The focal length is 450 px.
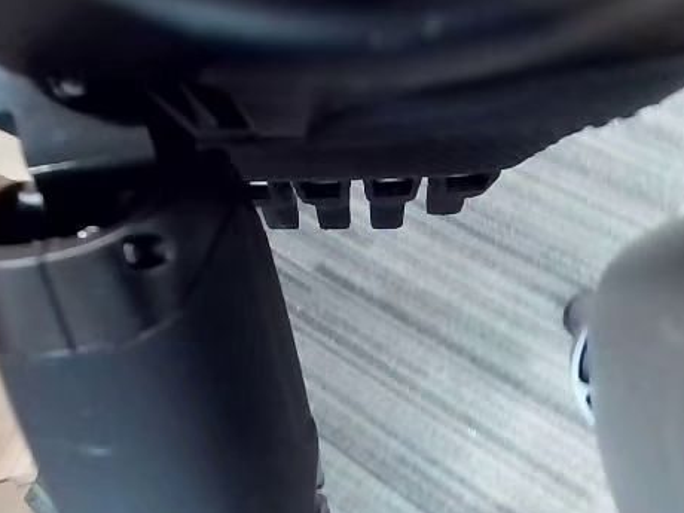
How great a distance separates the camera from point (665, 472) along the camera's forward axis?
125mm

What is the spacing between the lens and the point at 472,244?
615mm

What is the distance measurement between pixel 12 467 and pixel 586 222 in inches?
34.12

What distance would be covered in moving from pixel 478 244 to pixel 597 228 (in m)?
0.147

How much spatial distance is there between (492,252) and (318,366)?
0.932ft

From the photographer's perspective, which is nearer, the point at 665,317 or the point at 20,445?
the point at 665,317

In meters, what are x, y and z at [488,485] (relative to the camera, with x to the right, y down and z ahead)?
(0.181, 0.284, 0.541)

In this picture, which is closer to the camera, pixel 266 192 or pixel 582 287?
pixel 266 192

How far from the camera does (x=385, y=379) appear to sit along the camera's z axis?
59.7 cm

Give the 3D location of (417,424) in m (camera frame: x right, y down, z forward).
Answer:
(0.098, 0.220, 0.575)

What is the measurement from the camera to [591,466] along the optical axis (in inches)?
20.58

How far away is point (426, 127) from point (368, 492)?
0.601 m

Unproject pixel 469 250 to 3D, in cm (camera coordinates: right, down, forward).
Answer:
(17.2, -0.7, 61.4)

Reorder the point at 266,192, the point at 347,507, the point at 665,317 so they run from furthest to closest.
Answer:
1. the point at 347,507
2. the point at 665,317
3. the point at 266,192

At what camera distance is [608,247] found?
1.894 ft

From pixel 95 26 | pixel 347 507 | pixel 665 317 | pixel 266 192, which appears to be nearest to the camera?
pixel 95 26

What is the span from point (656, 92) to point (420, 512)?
1.968 ft

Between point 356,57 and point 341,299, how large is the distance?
0.590 meters

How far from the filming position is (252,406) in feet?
0.207

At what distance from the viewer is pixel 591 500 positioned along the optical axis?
514 millimetres

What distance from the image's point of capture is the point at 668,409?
0.123m

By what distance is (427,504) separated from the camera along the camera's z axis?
0.550 metres

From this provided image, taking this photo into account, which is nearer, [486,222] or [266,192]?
[266,192]
